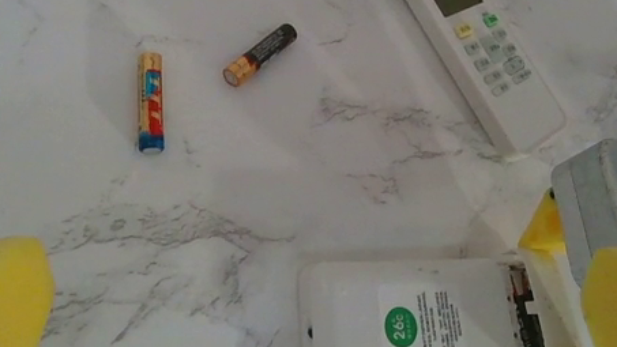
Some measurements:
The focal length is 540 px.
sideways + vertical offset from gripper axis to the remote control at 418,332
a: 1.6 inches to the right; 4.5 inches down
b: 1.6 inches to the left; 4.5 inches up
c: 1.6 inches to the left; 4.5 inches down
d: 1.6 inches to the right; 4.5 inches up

a

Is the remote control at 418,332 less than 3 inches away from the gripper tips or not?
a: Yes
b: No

b

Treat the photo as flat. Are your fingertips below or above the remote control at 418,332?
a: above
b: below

a

